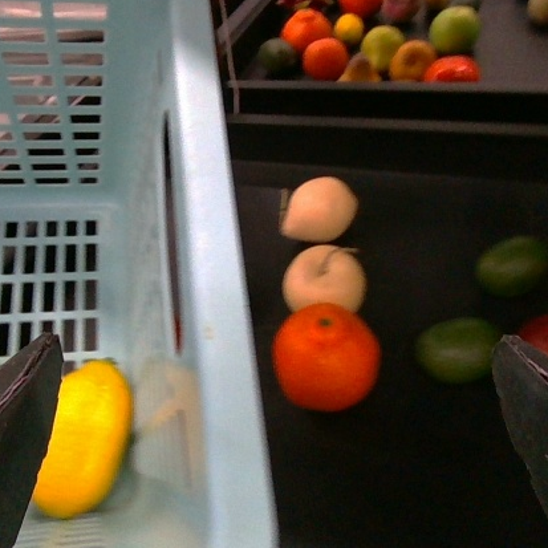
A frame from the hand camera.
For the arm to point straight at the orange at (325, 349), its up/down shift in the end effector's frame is 25.1 centimetres down.
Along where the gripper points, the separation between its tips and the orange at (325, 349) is 27.8 centimetres.
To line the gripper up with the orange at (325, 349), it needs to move 7.7 centimetres to the right.
